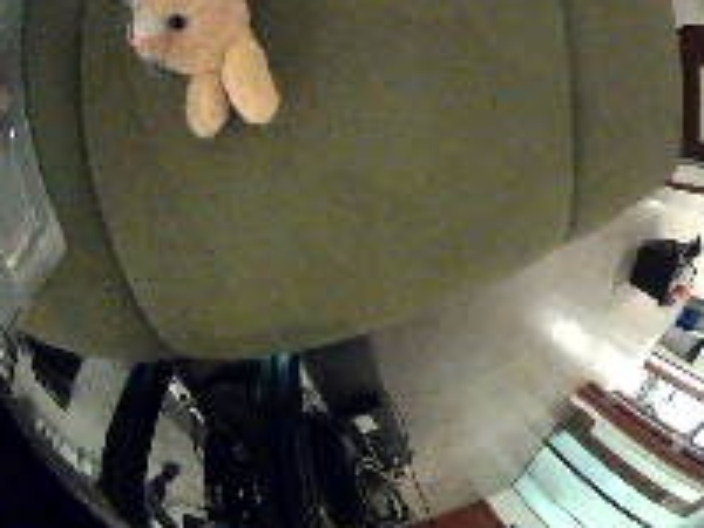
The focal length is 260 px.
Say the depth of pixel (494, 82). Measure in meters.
Approximately 0.189 meters.
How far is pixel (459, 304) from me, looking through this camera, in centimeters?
Roughly 96.4 centimeters.
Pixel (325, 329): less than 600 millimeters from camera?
Yes
